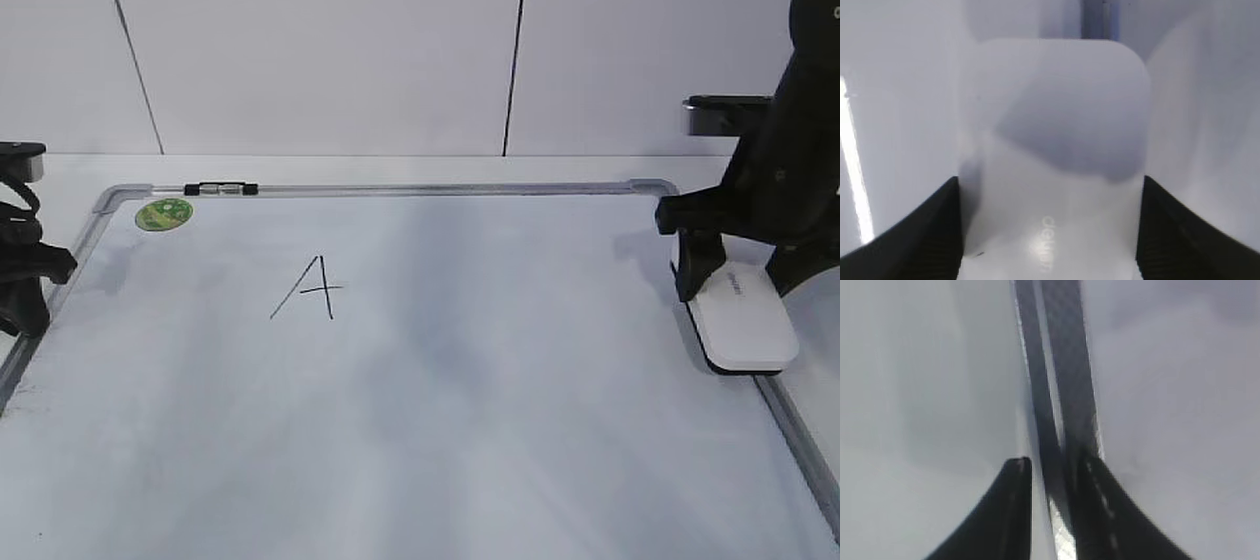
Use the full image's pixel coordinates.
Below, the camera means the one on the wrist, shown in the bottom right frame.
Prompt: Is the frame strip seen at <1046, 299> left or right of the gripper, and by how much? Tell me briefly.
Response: Best guess: 0.1 inches to the left.

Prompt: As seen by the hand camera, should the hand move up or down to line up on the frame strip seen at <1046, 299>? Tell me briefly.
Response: Camera frame says up.

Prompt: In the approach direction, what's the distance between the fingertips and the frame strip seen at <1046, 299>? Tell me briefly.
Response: Approx. 0.6 inches.

